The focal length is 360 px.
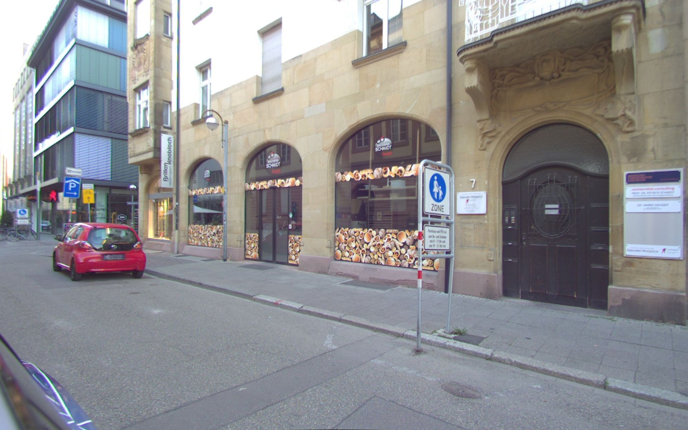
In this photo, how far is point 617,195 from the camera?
5.30 meters

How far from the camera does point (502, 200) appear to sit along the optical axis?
6.41m

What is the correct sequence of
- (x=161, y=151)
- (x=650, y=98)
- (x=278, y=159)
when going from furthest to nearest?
(x=161, y=151)
(x=278, y=159)
(x=650, y=98)

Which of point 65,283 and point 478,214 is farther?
point 65,283

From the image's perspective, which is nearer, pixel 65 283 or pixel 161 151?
pixel 65 283

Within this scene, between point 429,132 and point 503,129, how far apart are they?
10.9 feet

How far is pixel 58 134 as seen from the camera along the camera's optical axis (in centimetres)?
2932

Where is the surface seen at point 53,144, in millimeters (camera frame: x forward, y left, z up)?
(29543, 23522, 5526)

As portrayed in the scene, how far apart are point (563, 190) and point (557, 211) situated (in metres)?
0.36

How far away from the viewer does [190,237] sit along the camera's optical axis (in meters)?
14.5

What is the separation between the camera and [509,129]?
245 inches

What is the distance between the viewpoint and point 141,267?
965 centimetres

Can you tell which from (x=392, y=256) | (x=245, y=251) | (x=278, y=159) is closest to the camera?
(x=392, y=256)

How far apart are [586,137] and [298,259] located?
29.3ft

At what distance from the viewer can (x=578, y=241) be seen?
5808 mm

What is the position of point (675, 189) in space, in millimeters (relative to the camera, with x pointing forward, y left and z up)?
(4779, -4507, 322)

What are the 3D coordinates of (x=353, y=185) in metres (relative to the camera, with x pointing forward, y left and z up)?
(9.87, -0.40, 0.75)

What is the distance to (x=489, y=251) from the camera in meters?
6.42

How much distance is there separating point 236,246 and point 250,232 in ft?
2.10

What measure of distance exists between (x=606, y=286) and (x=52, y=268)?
13.3m

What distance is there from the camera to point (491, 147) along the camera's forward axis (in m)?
6.41

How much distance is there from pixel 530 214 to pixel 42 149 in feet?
139

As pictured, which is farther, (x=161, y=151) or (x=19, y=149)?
(x=19, y=149)
